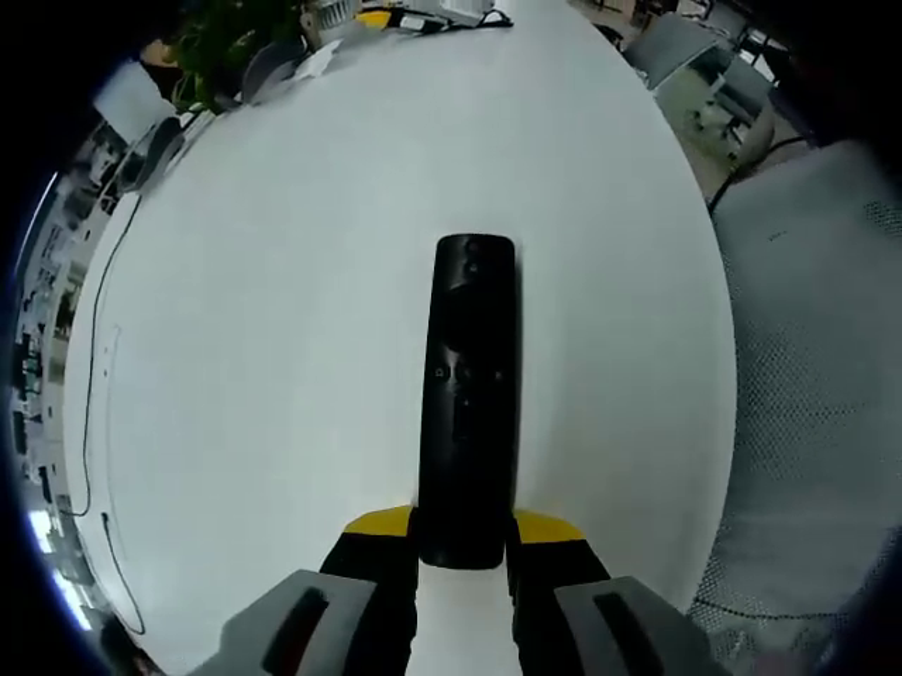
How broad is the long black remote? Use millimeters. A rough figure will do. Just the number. 35
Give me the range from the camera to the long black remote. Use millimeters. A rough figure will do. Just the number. 105
